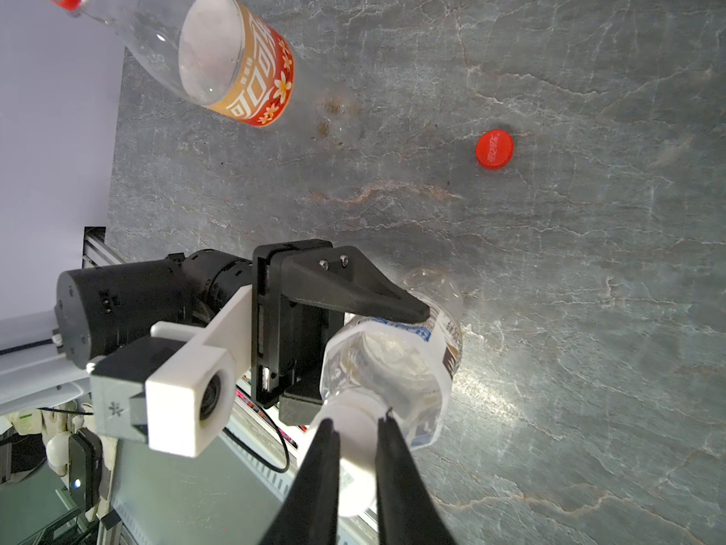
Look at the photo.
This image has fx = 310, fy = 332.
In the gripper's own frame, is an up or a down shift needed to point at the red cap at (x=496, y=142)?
Shift up.
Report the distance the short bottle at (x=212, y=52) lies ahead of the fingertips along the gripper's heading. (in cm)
14.1 centimeters in the pointing direction.
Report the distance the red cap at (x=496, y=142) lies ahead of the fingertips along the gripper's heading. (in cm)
20.6 centimeters in the pointing direction.
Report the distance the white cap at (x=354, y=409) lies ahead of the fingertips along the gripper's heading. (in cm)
0.8 centimeters in the pointing direction.
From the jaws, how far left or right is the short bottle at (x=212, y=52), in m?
Should be 0.083 meters to the left.
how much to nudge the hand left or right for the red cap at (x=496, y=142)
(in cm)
11.4 centimeters to the right.
